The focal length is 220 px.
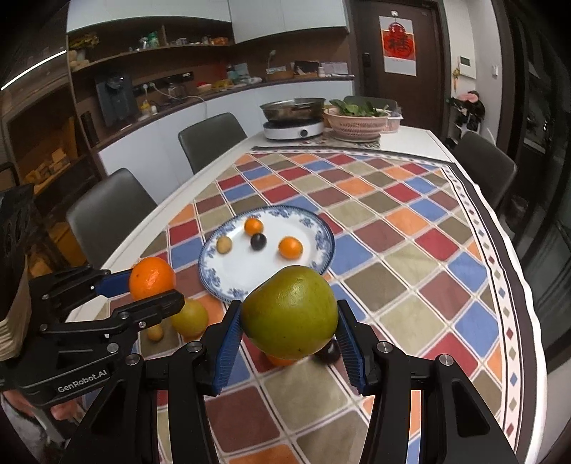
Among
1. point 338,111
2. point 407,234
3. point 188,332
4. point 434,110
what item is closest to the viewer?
point 188,332

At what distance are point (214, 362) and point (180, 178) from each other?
1.33 metres

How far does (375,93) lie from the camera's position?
171.2 centimetres

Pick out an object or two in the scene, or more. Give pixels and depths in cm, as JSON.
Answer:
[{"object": "yellow-green fruit", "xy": [189, 318], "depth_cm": 23.3}, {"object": "checkered cloth", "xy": [410, 257], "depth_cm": 30.4}, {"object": "green pear", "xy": [291, 318], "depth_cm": 9.1}, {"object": "small yellow fruit", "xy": [156, 332], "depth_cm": 24.2}]

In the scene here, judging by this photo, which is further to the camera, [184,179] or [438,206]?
[184,179]

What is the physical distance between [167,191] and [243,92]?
113.0cm

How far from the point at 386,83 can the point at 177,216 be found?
2279mm

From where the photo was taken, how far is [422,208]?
388mm

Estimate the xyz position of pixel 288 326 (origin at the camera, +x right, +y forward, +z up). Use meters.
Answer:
(0.000, 0.091, -0.035)

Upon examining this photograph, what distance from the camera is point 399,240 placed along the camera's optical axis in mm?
333

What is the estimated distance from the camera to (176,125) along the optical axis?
1.02 meters

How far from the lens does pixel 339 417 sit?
0.546 feet

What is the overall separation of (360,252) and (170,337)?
1.008ft

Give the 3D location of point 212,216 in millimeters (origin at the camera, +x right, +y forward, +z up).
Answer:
(-167, 457, 65)

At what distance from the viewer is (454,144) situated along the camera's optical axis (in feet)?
4.81

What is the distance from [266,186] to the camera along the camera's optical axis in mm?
517

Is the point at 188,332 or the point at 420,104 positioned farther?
the point at 420,104

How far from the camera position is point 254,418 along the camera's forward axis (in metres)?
0.17
